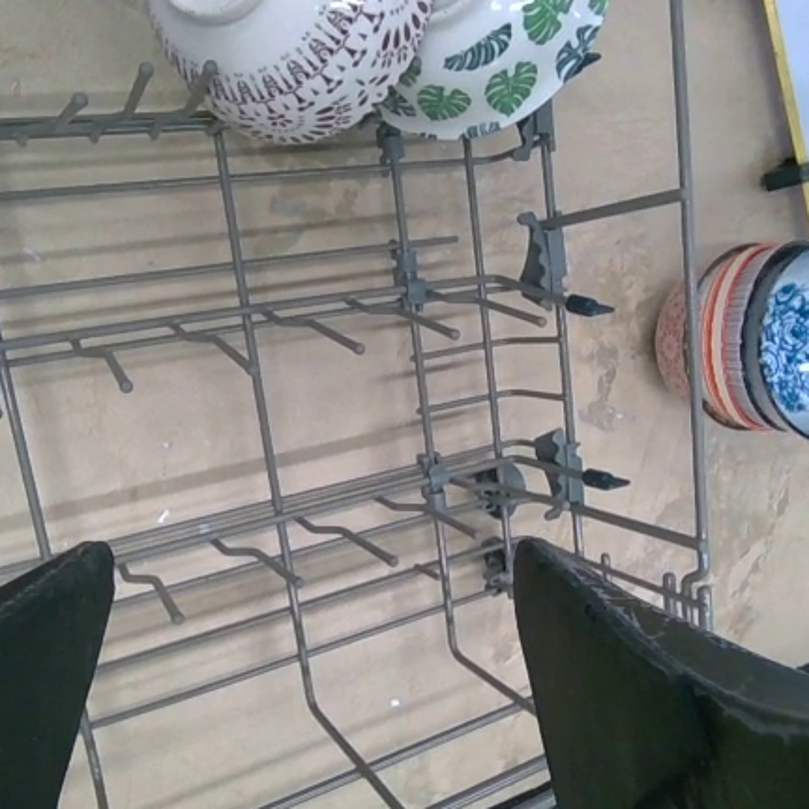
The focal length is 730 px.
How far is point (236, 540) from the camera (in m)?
0.391
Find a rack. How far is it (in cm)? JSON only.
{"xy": [270, 409], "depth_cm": 39.2}
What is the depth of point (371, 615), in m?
0.428
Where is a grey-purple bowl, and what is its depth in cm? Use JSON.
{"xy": [308, 55], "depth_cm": 24.4}
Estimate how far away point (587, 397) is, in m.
0.480
